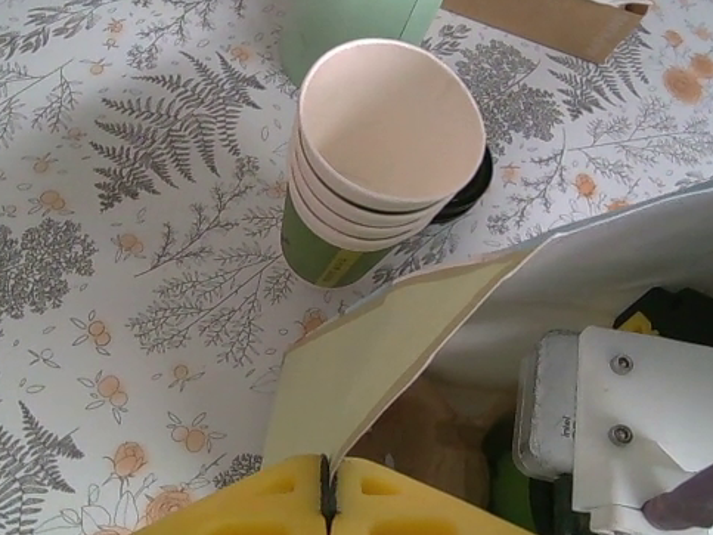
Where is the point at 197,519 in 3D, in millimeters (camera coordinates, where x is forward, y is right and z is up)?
(70, -20, -31)

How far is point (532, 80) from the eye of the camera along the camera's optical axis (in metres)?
0.517

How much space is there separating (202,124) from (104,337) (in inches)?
6.71

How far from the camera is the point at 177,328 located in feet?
1.174

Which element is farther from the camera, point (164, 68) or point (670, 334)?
point (164, 68)

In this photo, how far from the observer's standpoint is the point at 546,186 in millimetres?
476

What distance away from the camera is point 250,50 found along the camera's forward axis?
45.2 centimetres

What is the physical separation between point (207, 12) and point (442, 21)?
0.205 metres

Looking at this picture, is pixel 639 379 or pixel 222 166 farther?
pixel 222 166

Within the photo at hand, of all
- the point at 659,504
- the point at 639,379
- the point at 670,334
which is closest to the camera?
the point at 659,504

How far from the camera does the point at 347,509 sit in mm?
73

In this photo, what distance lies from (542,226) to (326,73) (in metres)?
0.255

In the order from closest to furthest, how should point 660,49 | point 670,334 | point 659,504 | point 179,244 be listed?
point 659,504 < point 670,334 < point 179,244 < point 660,49

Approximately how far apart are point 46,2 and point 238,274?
0.263 metres

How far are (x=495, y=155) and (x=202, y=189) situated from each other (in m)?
0.235

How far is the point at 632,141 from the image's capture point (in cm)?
51.9

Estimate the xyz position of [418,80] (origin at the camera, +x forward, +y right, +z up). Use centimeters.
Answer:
(29.0, 3.0, 9.3)

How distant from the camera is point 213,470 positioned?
0.332m

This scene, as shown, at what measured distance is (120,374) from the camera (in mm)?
338

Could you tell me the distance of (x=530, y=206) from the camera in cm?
46.5

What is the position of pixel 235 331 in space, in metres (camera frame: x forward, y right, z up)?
(0.367, -0.078, -0.041)

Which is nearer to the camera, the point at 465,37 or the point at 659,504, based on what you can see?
the point at 659,504

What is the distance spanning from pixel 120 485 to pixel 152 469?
0.019 meters
